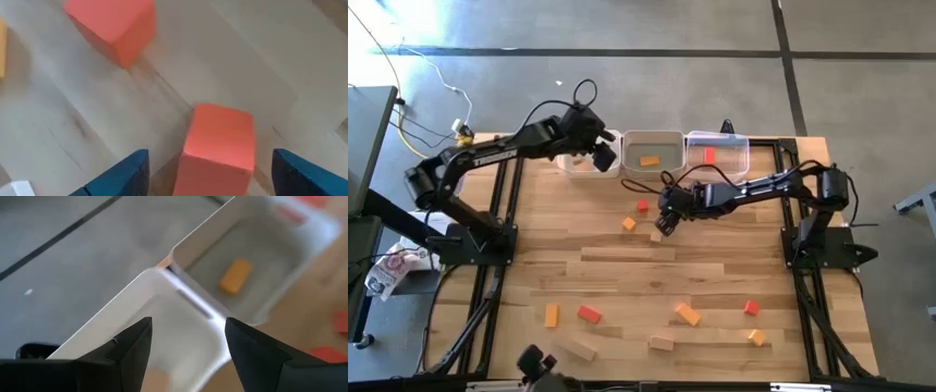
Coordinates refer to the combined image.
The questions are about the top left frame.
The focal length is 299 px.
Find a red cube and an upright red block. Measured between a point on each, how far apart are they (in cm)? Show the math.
Red cube: at (111, 11), depth: about 12.8 cm
Upright red block: at (213, 169), depth: about 12.0 cm
Difference in the image plane: about 7.9 cm
Depth difference = 12.8 - 12.0 = 0.8 cm
Straight-line distance = sqrt(difference in the image plane^2 + depth difference^2) = sqrt(7.9^2 + 0.8^2) = 7.9 cm
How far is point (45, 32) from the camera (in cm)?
15.6
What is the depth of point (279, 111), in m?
0.150
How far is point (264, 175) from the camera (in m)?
0.143
